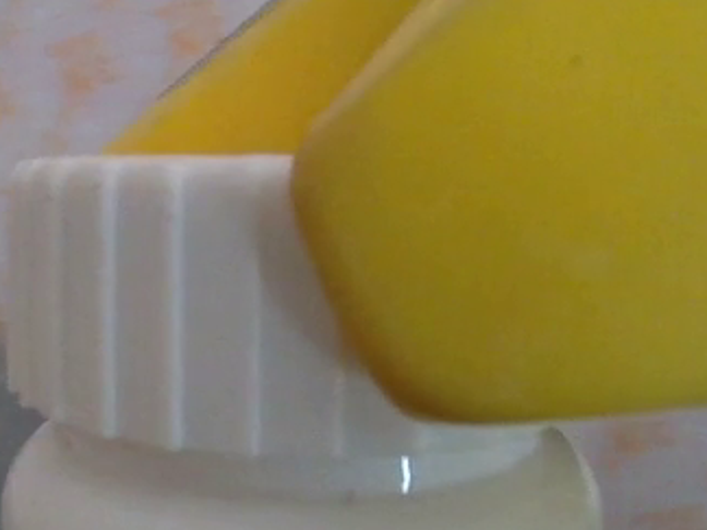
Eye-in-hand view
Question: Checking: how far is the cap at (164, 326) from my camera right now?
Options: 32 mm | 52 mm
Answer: 52 mm

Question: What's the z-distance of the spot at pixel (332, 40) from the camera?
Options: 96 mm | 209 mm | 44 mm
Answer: 96 mm

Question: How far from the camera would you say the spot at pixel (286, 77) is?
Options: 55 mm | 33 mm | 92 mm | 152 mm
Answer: 92 mm

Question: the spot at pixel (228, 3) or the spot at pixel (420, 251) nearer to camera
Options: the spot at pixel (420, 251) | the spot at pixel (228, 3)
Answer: the spot at pixel (420, 251)

